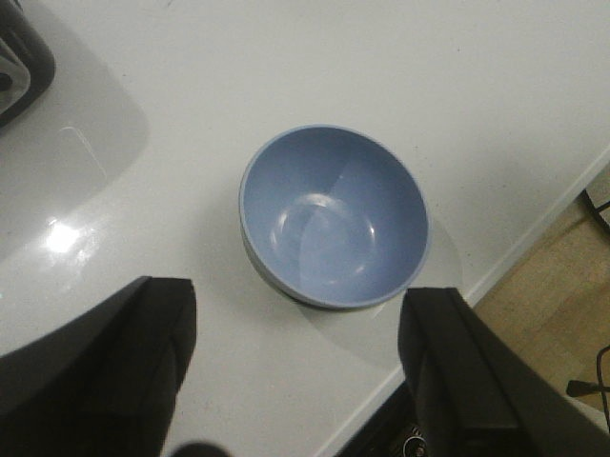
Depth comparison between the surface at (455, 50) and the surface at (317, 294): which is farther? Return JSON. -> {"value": "surface at (455, 50)"}
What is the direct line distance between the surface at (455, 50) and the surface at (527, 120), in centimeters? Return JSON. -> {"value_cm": 9.6}
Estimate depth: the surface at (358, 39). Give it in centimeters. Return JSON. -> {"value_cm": 45.5}
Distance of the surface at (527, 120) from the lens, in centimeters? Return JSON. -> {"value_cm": 43.0}
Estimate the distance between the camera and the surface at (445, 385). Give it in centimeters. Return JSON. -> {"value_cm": 7.9}
